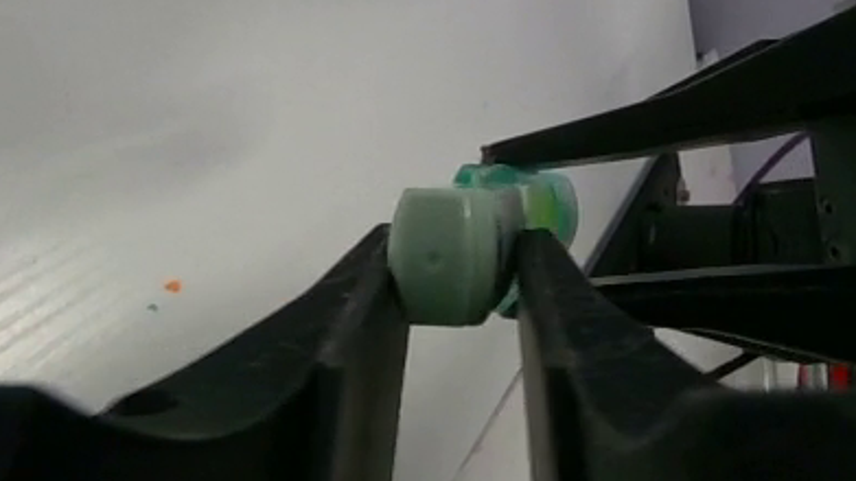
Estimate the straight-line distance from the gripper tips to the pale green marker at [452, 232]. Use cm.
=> 2.4cm.
